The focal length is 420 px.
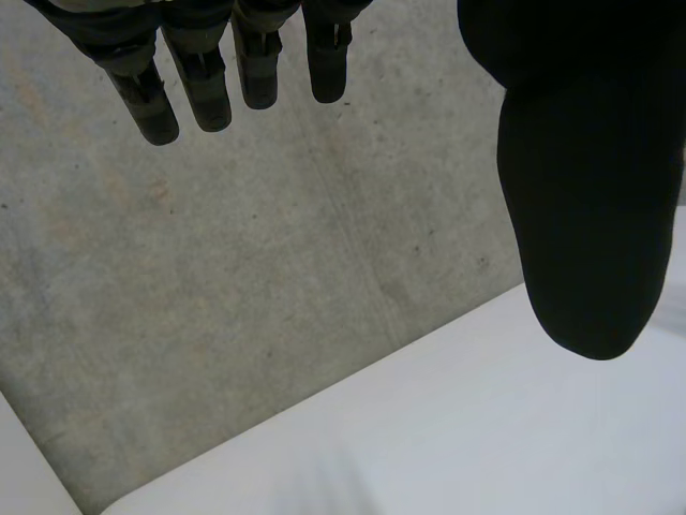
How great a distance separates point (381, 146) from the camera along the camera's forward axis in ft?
2.325

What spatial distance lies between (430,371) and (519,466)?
23.7 cm

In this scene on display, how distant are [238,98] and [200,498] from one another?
1.901 ft

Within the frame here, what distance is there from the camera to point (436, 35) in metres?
0.711

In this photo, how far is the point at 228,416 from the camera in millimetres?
695

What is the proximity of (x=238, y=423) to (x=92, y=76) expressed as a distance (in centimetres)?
57.0

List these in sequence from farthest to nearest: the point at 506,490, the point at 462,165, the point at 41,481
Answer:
the point at 462,165 → the point at 41,481 → the point at 506,490

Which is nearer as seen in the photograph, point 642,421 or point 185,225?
point 642,421

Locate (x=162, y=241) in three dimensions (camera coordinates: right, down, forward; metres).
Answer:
(-0.276, -0.029, 0.637)

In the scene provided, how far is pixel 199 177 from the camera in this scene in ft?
2.100

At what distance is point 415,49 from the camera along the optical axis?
0.704 metres

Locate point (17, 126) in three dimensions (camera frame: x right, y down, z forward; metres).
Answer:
(-0.448, -0.185, 0.572)

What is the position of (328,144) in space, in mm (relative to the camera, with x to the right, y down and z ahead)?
(-25, -190, 685)

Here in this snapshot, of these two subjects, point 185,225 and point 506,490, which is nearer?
point 506,490

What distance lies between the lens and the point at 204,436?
68.8 centimetres

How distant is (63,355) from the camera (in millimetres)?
621

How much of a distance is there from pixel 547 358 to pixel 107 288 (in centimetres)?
63.1

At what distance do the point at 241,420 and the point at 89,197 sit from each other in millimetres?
419

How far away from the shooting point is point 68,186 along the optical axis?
1.956 ft

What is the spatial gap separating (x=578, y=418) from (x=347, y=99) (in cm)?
55.0

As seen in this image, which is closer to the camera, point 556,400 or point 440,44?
point 556,400

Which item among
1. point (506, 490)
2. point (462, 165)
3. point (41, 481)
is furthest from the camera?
point (462, 165)

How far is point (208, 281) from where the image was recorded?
2.169 ft
